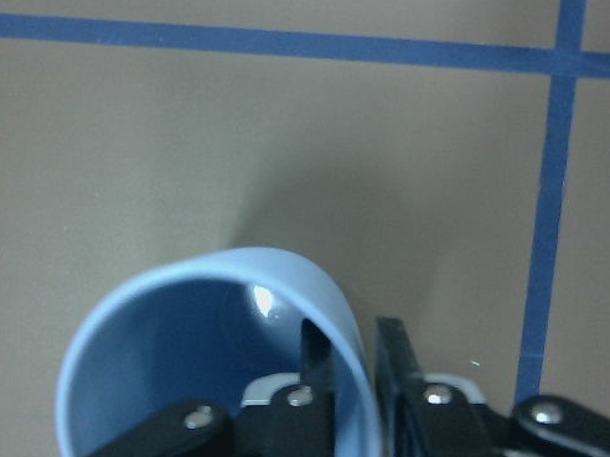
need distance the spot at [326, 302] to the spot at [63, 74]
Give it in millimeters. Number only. 149
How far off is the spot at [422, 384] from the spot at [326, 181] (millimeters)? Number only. 125
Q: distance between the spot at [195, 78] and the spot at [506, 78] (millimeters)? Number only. 122
